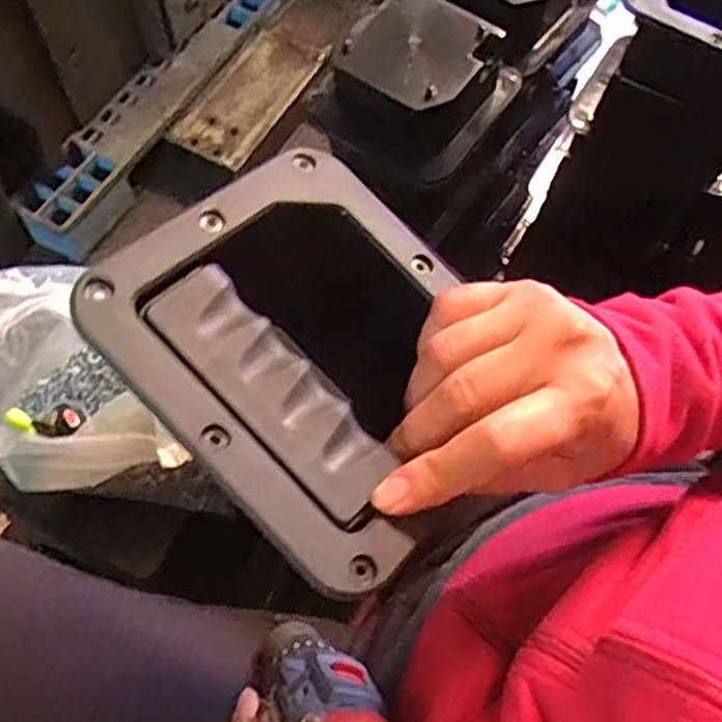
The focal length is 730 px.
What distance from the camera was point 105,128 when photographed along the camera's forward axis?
1.068 m

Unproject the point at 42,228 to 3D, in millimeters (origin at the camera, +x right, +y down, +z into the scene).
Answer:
(-448, -186, 1026)

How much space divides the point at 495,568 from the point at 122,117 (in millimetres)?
956

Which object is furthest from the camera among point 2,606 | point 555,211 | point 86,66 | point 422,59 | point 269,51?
point 269,51

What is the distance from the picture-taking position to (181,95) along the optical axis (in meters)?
1.103

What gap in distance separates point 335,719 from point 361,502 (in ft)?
0.434

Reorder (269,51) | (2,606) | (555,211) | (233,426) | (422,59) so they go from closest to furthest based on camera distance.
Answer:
(233,426), (2,606), (422,59), (555,211), (269,51)

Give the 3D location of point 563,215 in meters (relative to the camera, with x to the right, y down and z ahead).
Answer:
(0.209, -0.150, 0.754)

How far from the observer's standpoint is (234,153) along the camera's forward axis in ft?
3.492

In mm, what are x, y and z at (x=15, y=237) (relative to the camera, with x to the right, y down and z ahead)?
(-472, -169, 997)

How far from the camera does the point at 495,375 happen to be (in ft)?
0.837

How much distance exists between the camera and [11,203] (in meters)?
0.994

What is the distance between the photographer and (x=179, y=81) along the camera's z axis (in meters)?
1.114

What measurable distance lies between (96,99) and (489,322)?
92.8cm

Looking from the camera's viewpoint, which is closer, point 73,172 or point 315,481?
point 315,481

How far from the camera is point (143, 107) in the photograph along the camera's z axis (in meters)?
1.086

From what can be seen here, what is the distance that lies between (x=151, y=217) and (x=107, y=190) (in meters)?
0.071

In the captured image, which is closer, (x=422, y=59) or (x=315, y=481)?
(x=315, y=481)

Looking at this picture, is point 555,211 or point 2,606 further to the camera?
point 555,211

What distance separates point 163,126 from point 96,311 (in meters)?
0.914

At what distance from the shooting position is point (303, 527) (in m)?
0.240

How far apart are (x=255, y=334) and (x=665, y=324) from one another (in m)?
0.164

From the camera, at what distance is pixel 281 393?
0.851 ft
